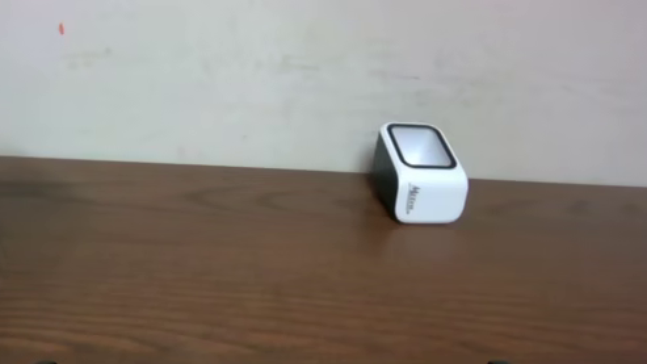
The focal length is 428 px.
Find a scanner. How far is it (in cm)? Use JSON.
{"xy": [420, 175], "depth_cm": 47.5}
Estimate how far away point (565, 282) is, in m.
0.43
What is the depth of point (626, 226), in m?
0.55
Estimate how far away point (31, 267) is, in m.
0.37
